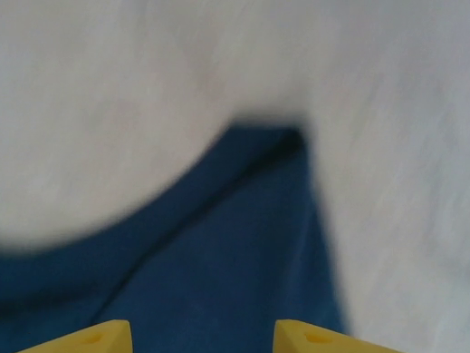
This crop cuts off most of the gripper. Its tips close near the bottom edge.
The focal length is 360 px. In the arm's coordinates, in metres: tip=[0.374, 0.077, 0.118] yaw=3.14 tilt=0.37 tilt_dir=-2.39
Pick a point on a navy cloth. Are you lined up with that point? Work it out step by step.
Navy cloth: pixel (221, 258)
Spot straight below the gripper: (149, 235)
Error right in the picture ≈ 0.039 m
Error up in the picture ≈ -0.017 m
Picture right, in the arm's axes = (cos(yaw), sin(yaw)) = (cos(3.14), sin(3.14)) = (-1.000, 0.002)
Picture up, in the arm's axes = (-sin(yaw), cos(yaw)) = (-0.002, -1.000)
Move = error right × picture right + error up × picture up = 0.039 × (-1.000, 0.002) + (-0.017) × (-0.002, -1.000) = (-0.039, 0.017) m
New position = tip + move = (0.374, 0.077) + (-0.039, 0.017) = (0.335, 0.094) m
Distance to move = √((-0.039)² + 0.017²) = 0.043 m
Lined up (within 0.02 m)? 0.043 ≥ 0.02, so no
